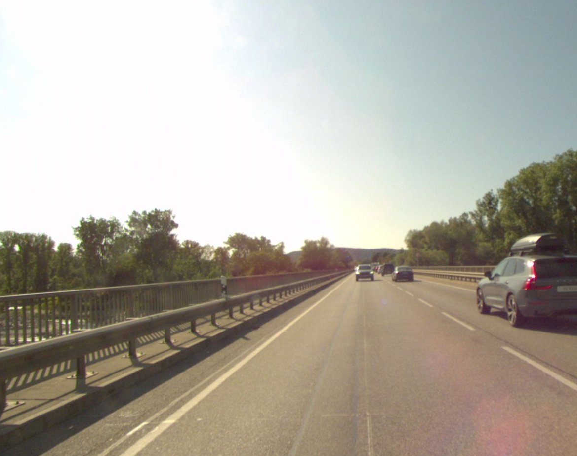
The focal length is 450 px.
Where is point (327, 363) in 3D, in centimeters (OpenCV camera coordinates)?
(70, 228, 739)

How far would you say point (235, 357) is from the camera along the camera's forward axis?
28.4ft

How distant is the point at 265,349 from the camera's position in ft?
30.2

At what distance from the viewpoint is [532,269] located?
8.62 meters

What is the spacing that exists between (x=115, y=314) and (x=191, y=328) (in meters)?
1.56

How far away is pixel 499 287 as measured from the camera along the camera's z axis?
10197mm

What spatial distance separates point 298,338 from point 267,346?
3.68ft

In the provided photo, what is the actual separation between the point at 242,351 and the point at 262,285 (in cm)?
1283

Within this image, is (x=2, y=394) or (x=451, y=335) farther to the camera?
(x=451, y=335)

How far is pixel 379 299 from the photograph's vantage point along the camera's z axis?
19548 mm

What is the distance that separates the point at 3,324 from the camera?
661cm

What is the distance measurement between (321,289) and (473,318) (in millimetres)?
20700

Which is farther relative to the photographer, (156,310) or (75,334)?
(156,310)

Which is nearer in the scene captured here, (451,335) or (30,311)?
(30,311)

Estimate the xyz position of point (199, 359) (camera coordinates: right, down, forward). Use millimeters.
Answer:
(-1586, 2486, 8615)

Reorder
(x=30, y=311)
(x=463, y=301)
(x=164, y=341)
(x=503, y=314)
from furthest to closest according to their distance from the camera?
1. (x=463, y=301)
2. (x=503, y=314)
3. (x=164, y=341)
4. (x=30, y=311)

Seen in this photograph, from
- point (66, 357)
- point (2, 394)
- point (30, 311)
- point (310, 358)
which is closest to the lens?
point (2, 394)

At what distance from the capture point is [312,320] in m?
13.8

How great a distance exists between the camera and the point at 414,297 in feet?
64.0

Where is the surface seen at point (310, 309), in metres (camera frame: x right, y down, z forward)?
(0.98, 3.19, 17.45)

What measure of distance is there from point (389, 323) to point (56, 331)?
7593mm

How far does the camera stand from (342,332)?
10.9m

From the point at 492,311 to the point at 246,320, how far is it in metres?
7.03
